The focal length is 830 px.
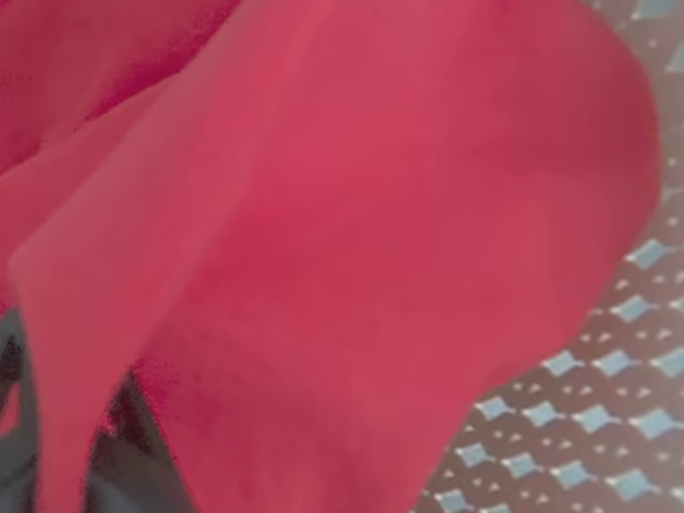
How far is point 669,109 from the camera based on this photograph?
0.193 m

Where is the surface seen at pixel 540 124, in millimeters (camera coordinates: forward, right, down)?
(180, 37, -26)

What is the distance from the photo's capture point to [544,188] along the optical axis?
0.179m

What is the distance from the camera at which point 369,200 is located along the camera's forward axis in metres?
0.160

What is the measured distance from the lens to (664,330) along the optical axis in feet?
0.603

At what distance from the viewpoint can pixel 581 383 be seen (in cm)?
19.2

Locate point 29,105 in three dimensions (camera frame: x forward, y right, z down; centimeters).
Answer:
(20.2, -7.9, -4.0)

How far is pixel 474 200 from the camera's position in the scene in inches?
6.76

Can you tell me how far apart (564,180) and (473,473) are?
0.068 meters

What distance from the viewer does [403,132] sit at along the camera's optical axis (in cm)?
16.4

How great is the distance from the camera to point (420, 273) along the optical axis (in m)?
0.163

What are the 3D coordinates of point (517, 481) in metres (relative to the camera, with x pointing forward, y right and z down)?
(0.192, 0.035, 0.048)

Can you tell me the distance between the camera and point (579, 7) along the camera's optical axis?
18.5 centimetres

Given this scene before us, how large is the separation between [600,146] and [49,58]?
12.4cm
